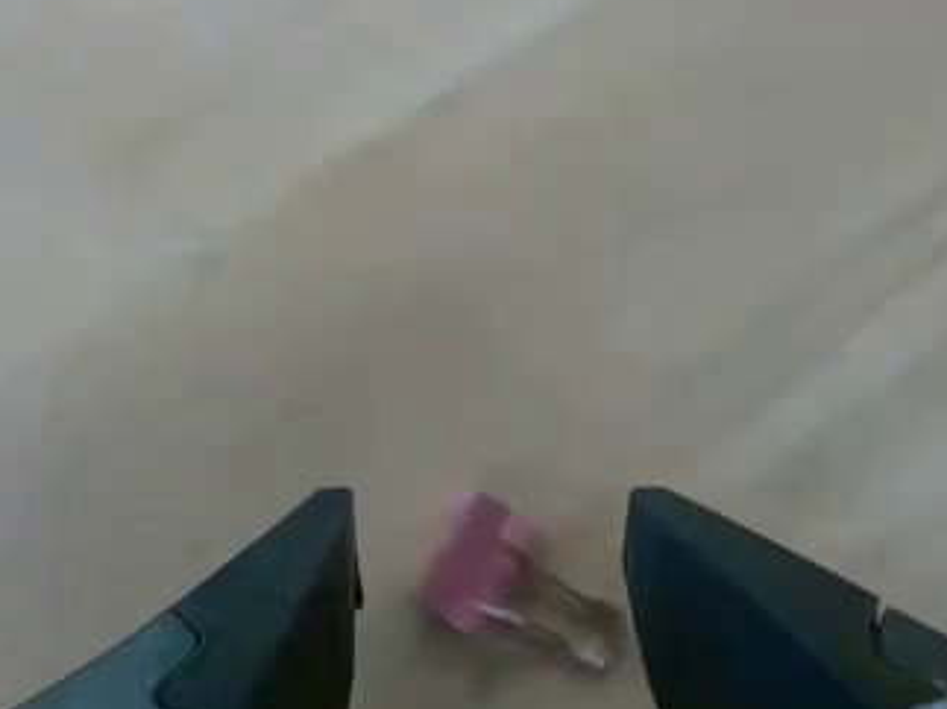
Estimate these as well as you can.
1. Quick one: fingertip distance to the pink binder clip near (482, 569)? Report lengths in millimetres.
about 8 mm
